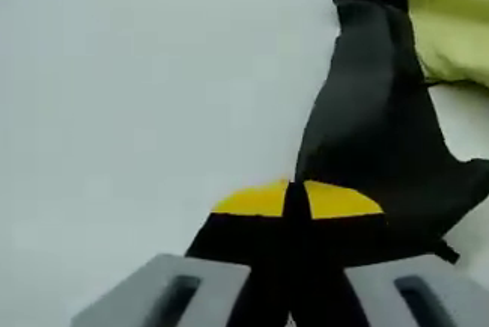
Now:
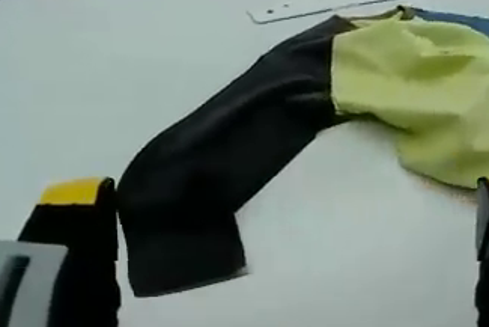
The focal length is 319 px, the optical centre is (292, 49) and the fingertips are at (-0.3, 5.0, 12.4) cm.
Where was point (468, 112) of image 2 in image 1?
out of view
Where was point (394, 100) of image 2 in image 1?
out of view
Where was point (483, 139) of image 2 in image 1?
out of view
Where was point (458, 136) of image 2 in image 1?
out of view
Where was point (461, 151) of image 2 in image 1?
out of view
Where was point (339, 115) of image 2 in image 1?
[425, 80]
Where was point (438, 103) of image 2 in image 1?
out of view
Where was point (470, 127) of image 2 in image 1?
out of view
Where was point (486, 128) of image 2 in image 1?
out of view
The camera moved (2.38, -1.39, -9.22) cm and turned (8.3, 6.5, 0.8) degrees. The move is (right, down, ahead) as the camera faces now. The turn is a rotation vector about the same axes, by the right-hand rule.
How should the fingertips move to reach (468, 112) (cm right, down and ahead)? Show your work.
Same point in image 1: out of view, so can't triangulate
Estimated depth ≈ 24.7 cm
Right of the camera ≈ 15.6 cm
Down from the camera ≈ 5.6 cm
Offset = (right, down, depth) − fingertips = (15.6, 5.6, 24.7) − (-0.3, 5.0, 12.4) = (15.9, 0.6, 12.3) cm
Would closing now pinch that exact spot? no
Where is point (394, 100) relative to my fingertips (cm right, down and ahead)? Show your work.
Same point in image 1: out of view, so can't triangulate
Estimated depth ≈ 31.4 cm
Right of the camera ≈ 10.6 cm
Down from the camera ≈ 5.2 cm
Offset = (right, down, depth) − fingertips = (10.6, 5.2, 31.4) − (-0.3, 5.0, 12.4) = (10.9, 0.2, 19.0) cm
Would closing now pinch that exact spot? no
